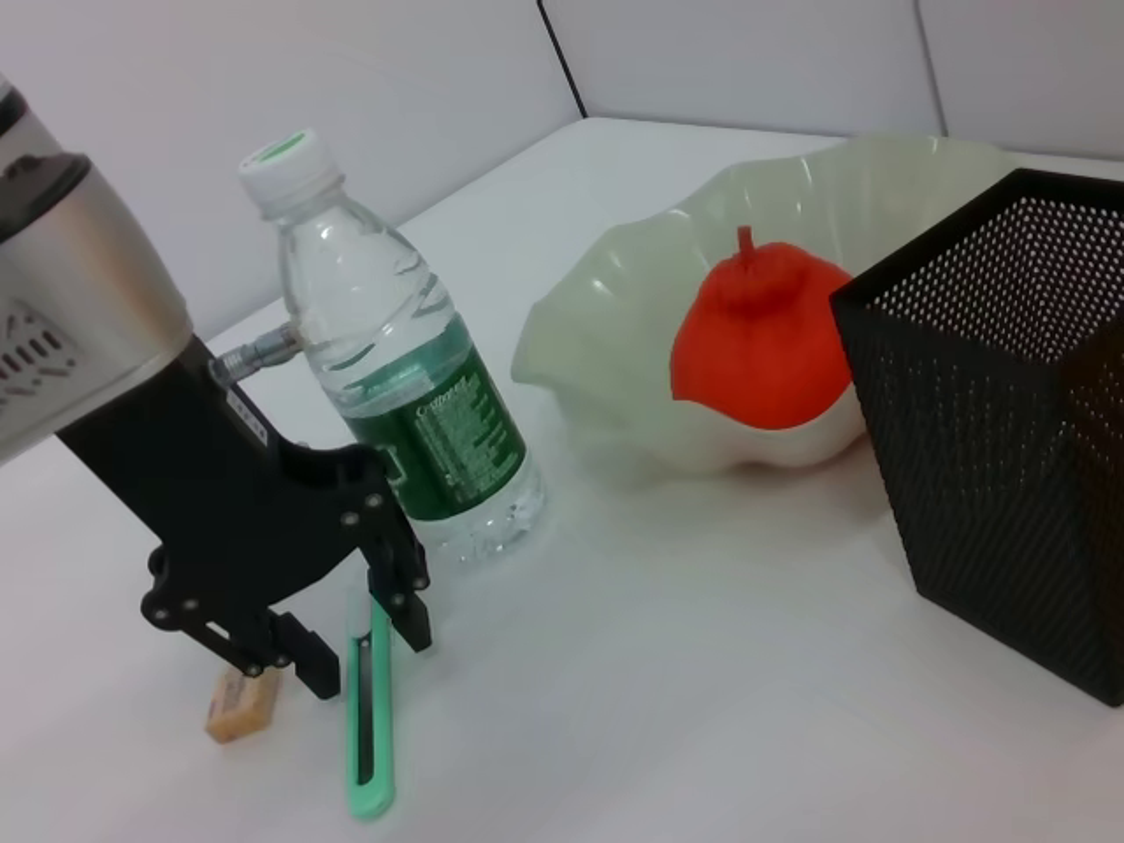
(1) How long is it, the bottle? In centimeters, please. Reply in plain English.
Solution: My estimate is 17.7 cm.
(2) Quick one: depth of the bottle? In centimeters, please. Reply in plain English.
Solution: It's 38.6 cm away.
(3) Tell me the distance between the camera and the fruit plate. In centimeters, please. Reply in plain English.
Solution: I'd estimate 49.2 cm.
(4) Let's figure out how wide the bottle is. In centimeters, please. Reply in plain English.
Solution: Maybe 5.7 cm.
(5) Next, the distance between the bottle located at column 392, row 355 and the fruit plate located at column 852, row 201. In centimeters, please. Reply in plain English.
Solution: Straight line: 23.4 cm.
